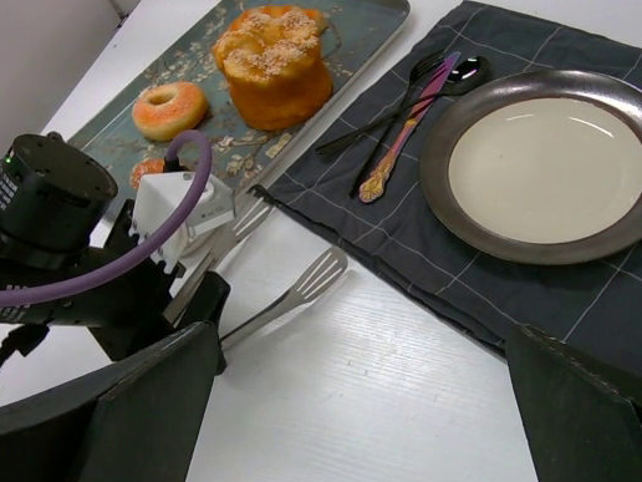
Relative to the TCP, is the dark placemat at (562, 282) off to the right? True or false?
true
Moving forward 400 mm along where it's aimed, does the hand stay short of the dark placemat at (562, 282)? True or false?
false
